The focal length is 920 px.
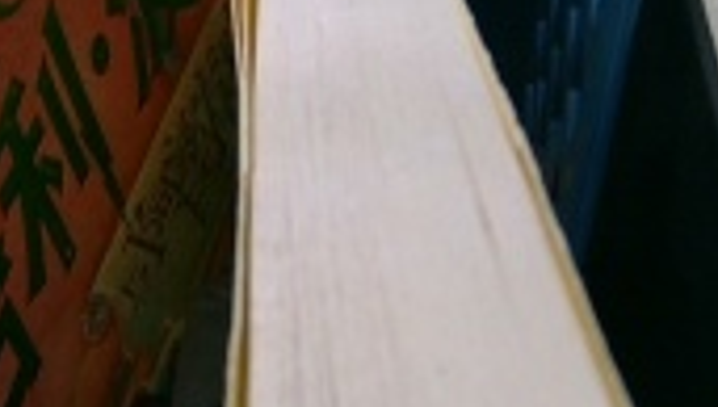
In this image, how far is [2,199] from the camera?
3.46 inches

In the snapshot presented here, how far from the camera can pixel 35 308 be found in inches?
3.74

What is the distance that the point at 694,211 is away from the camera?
104 mm

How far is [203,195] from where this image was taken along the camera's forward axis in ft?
0.439

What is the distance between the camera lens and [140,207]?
0.119 metres

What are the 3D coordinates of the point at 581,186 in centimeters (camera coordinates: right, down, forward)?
(2.6, -0.2, 11.3)

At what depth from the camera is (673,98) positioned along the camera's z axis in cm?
11.2

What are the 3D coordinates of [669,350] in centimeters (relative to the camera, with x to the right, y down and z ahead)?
(3.5, 1.7, 10.8)

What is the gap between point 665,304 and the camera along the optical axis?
0.111 m

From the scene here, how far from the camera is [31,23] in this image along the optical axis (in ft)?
0.300

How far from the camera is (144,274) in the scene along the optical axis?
0.120m
